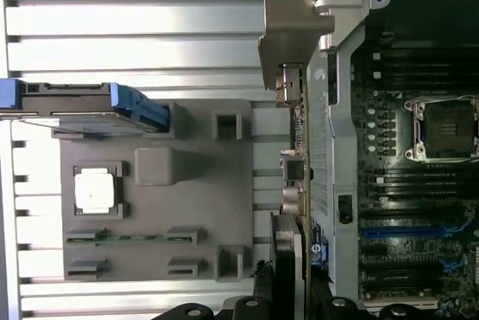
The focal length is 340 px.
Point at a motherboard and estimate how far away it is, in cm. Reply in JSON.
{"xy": [451, 122], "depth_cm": 38.5}
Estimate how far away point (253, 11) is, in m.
0.393
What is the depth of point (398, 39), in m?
0.360
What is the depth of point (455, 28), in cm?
32.1
